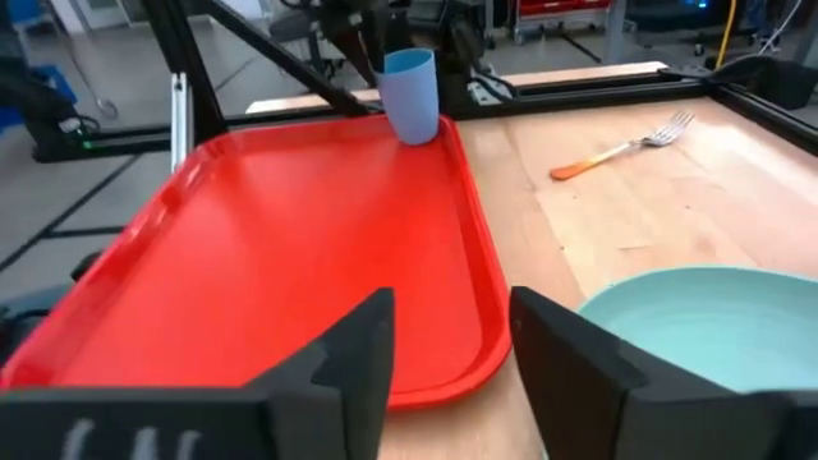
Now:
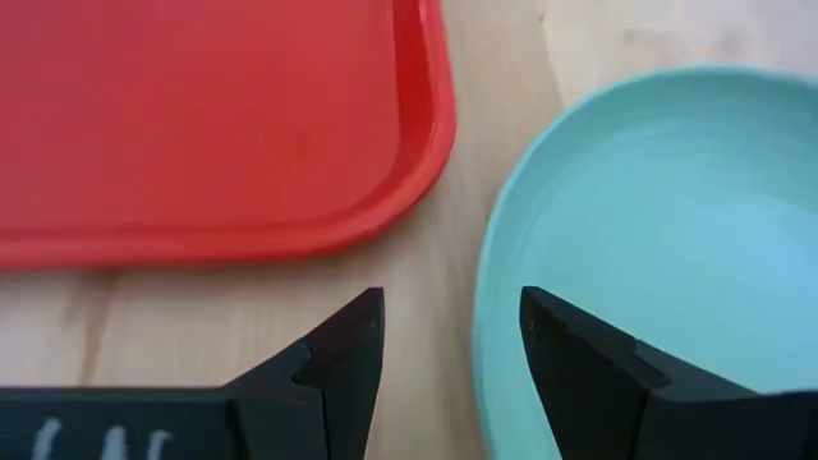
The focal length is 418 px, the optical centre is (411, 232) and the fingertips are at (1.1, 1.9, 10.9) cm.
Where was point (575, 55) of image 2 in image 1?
[588, 267]
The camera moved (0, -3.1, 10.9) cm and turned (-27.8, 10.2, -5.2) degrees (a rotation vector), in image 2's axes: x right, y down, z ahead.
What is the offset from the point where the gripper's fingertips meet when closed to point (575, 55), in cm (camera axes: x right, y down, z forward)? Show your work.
Same point in image 1: (588, 267)
Lens distortion: small
With the camera's turn undone = (588, 267) rotated by (27.8, -10.2, 5.2) degrees = (519, 72)
Shift in x = 519 - 575 = -56 px
Pixels from centre = 519 - 411 = 108 px
Depth = (focal length * move right - pixels from centre * move ahead) / shift = (418 * 0 - 108 * 10.9) / (-56) = (0 - 1177.2) / (-56) = -1177.2 / (-56) = 21.0 cm
Right of the camera = (x - centre x) * depth / focal length = (575 - 411) * 21.0 / 418 = 8.2 cm
Down from the camera = (y - centre y) * depth / focal length = (55 - 232) * 21.0 / 418 = -8.9 cm
Offset = (right, down, depth) - fingertips = (8.2, -8.9, 21.0) - (1.1, 1.9, 10.9) = (7.1, -10.8, 10.1) cm
Would the fingertips close on that exact spot? no
